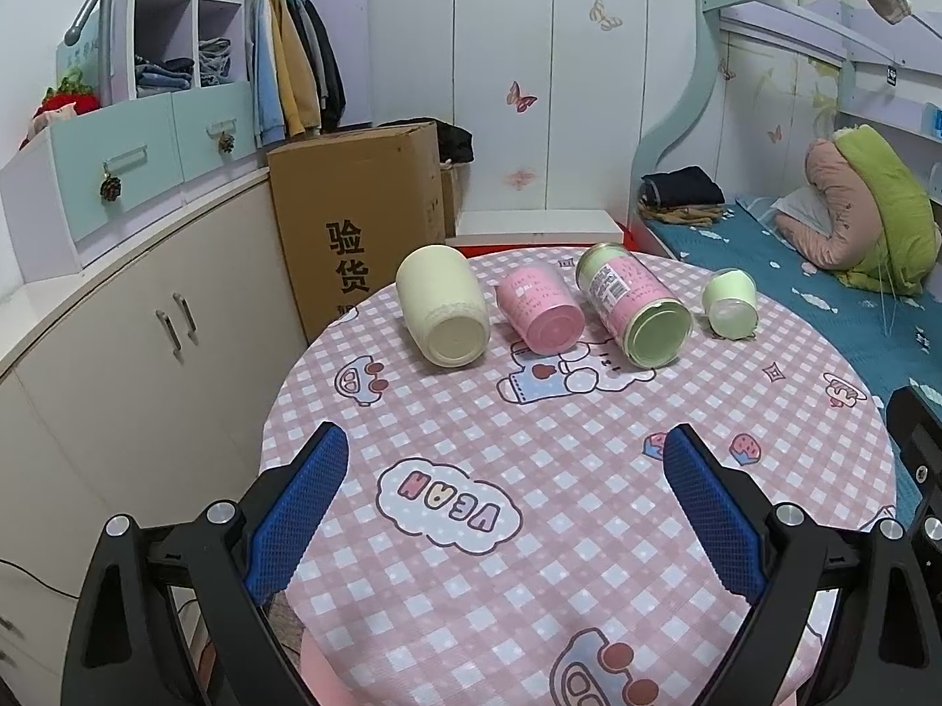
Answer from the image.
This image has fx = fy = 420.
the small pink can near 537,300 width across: 2.3 in
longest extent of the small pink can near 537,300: 3.4 in
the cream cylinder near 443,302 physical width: 2.8 in
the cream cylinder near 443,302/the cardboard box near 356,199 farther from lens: the cardboard box
